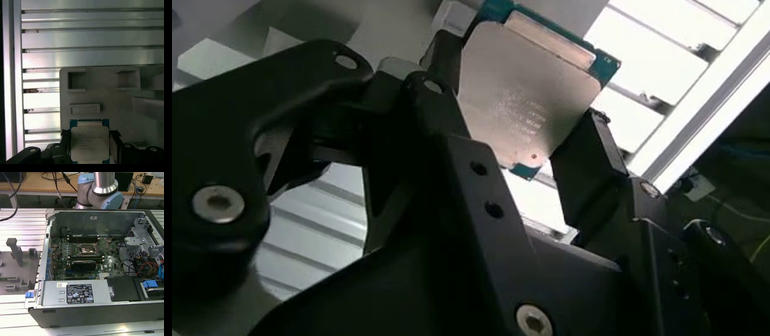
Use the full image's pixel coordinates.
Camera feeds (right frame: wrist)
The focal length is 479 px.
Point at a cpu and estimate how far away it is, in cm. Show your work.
Position in the image: (533, 98)
Opposite edges: (455, 47), (576, 123)
Span in the image = √((576 - 455)² + (123 - 47)²) = 143 px
Physical span ≈ 4.4 cm
Distance from the camera = focal length · physical span / span in the image = 479 · 4.4 / 143 = 14.7 cm
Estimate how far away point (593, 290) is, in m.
0.082
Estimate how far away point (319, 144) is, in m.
0.101
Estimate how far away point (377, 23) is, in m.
0.255
